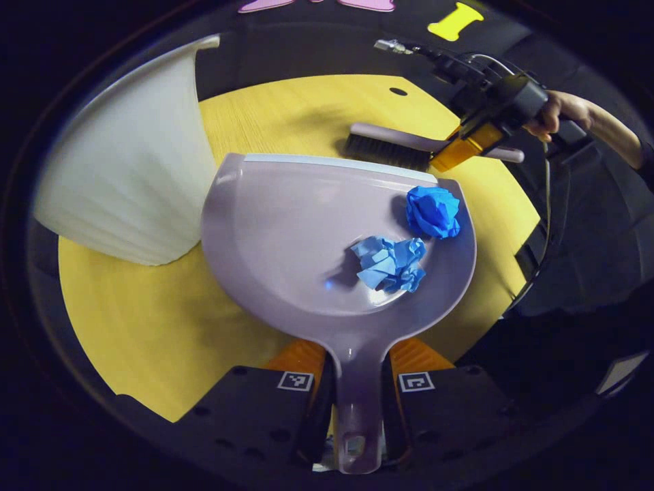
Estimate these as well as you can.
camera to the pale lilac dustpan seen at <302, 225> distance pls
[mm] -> 160 mm
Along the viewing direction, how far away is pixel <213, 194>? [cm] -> 14.0 cm
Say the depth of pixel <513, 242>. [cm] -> 27.5 cm
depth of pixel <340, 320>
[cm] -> 13.9 cm
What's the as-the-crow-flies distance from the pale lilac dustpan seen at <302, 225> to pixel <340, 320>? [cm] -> 8.2 cm
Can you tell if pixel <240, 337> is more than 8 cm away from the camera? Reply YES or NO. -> YES
